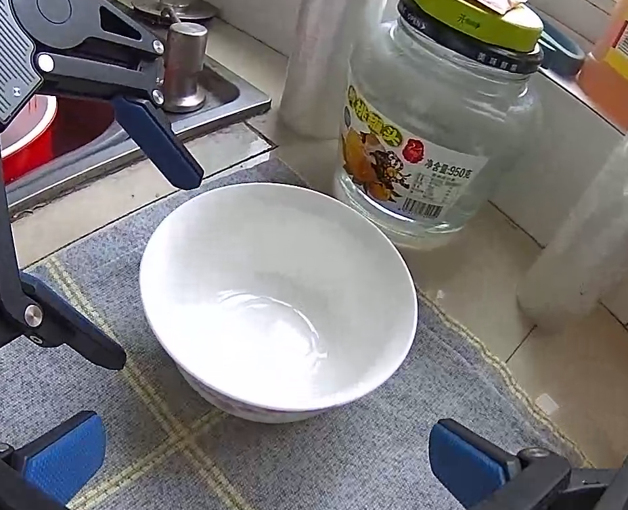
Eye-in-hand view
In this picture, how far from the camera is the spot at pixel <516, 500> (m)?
0.072 meters

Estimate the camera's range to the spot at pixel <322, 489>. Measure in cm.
19.5 centimeters

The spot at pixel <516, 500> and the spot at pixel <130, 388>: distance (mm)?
177 millimeters

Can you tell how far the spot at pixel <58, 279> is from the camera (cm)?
23.2 centimeters

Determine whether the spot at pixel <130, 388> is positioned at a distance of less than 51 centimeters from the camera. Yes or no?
Yes

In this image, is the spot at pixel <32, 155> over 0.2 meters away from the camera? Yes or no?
Yes

